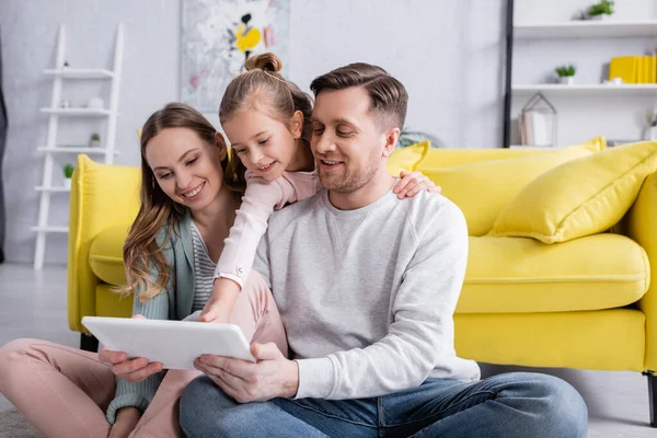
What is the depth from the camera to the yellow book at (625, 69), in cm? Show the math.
Edges: (608, 70), (637, 70)
Physical size across the line of sight ≈ 18.6 cm
Size in the image = 637 - 608 = 29 px
Focal length ≈ 660 px
Depth = focal length · physical size / size in the image = 660 · 18.6 / 29 = 423.3 cm
